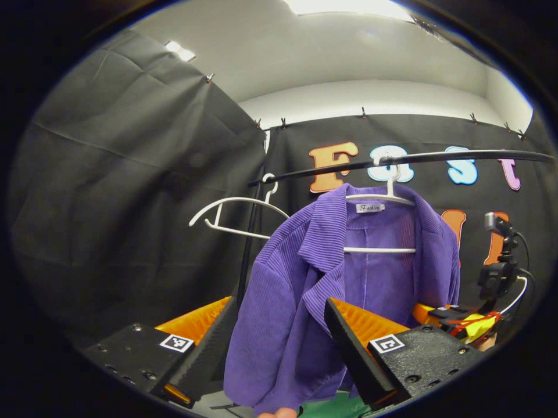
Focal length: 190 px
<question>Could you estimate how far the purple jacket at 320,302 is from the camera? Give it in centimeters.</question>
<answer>18.5</answer>
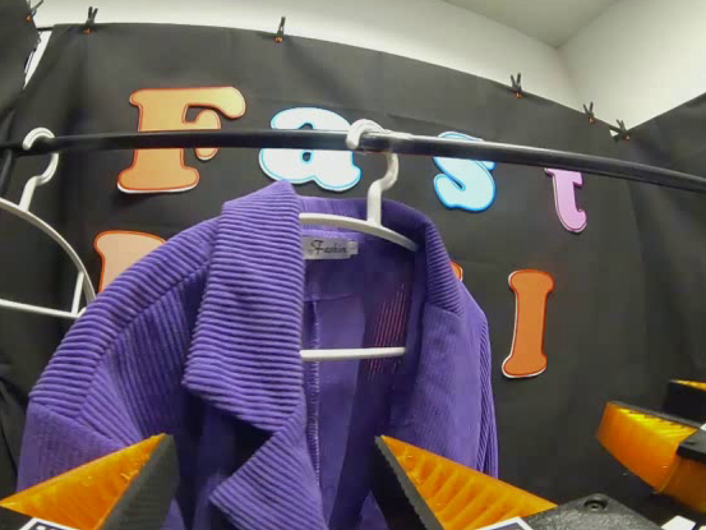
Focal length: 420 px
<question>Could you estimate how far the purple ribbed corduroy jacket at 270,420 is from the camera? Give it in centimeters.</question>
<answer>15.6</answer>
